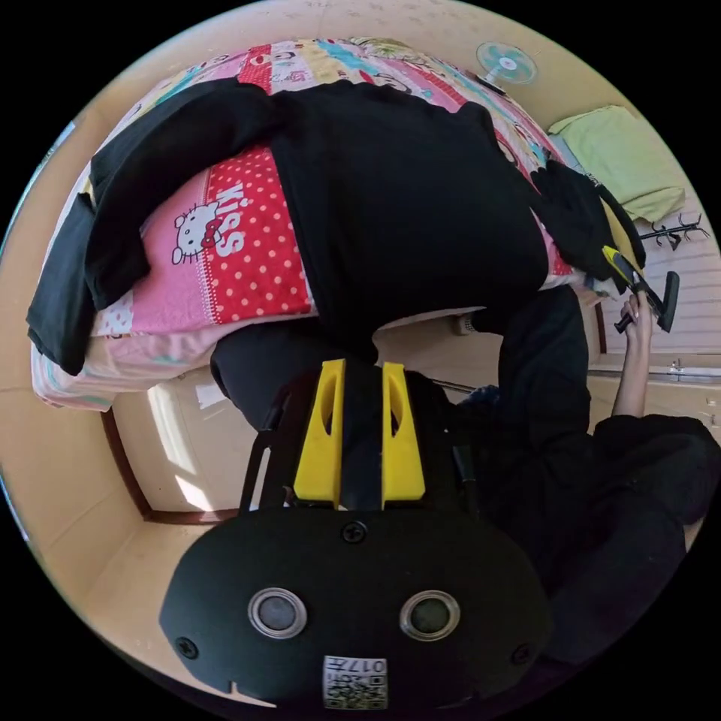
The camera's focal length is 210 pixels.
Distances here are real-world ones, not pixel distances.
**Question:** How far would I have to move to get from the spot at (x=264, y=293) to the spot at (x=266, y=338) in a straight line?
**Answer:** ~6.8cm

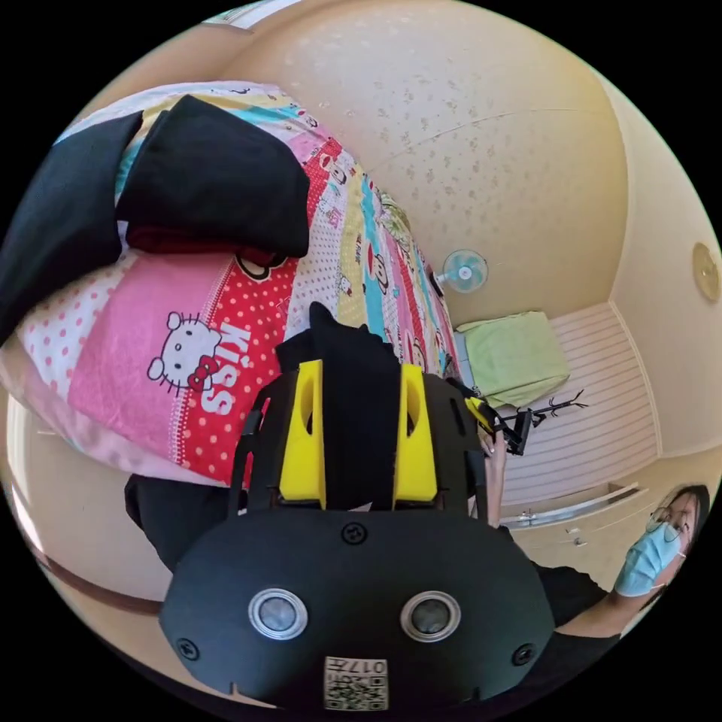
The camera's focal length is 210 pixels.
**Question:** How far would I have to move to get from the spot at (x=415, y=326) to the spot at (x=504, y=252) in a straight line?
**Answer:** ~192.6cm

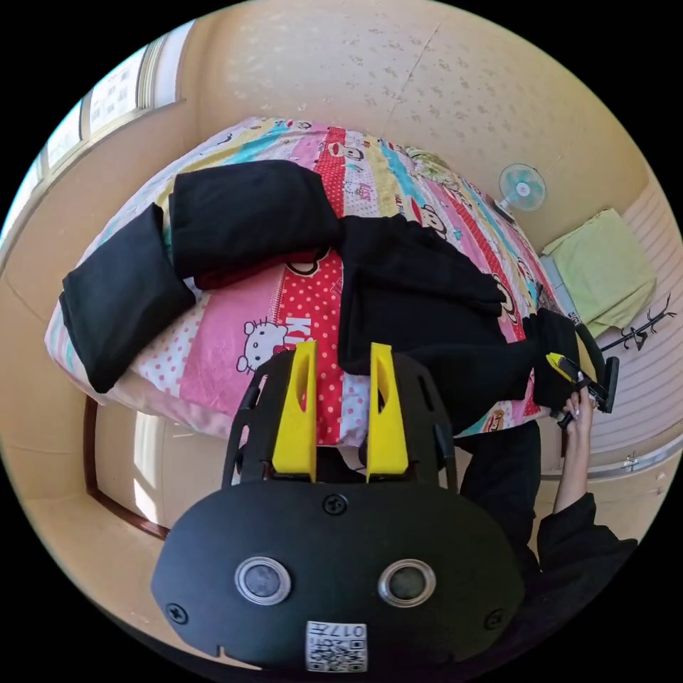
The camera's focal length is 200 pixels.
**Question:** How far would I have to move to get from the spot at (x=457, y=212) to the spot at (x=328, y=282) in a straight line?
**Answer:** ~106.1cm

